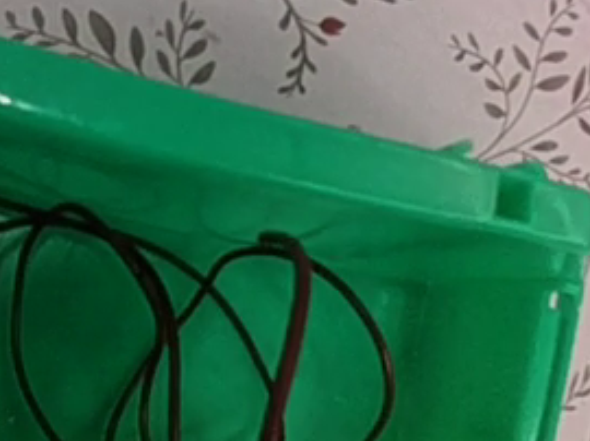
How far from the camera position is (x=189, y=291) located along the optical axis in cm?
16.7

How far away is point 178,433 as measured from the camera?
6.34 inches

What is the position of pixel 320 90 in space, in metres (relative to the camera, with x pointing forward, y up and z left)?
(0.183, 0.032, -0.006)

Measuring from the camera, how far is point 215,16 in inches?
6.90

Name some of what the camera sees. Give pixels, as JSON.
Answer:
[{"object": "thin black cable", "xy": [36, 337]}]

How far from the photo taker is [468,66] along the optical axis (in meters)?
0.198

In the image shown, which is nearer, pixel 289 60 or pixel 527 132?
pixel 289 60

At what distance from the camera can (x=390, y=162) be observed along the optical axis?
10.2 cm

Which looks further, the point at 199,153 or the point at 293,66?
the point at 293,66

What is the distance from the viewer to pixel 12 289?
0.505 ft

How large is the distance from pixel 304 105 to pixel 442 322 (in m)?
0.063

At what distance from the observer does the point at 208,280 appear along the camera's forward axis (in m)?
0.168

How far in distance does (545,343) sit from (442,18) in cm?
9.4

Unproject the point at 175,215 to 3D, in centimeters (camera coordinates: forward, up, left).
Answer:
(13.8, 0.1, 2.2)

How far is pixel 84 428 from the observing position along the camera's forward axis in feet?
0.518

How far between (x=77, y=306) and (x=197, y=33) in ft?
0.231

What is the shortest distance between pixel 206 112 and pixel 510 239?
5.2 cm

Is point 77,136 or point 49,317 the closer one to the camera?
point 77,136
